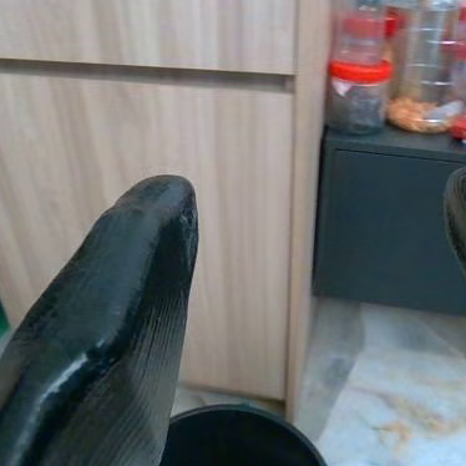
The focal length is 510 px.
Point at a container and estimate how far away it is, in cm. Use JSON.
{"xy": [358, 95], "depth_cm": 79.0}
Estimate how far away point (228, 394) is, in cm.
101.8
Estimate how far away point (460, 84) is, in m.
0.827
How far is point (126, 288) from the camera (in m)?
0.060
